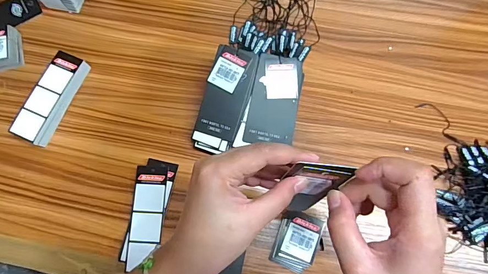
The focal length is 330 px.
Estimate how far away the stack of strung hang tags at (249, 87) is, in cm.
40.2
